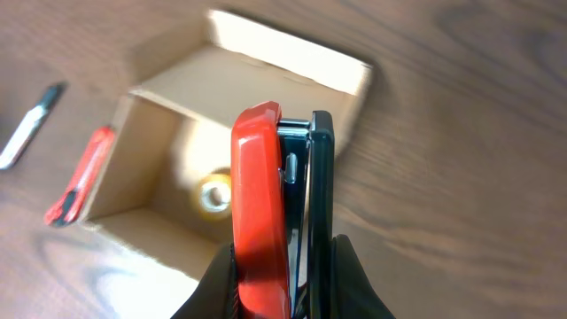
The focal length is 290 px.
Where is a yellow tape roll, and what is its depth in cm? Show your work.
Position in the image: (211, 196)
Edge pixels: (211, 174), (211, 220)
Size in the image = 220 - 174 = 46 px
Real size: about 5.7 cm
Depth = focal length * real size / size in the image = 290 * 5.7 / 46 = 35.9 cm
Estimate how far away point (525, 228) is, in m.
0.308
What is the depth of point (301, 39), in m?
0.345
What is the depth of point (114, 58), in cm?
38.3
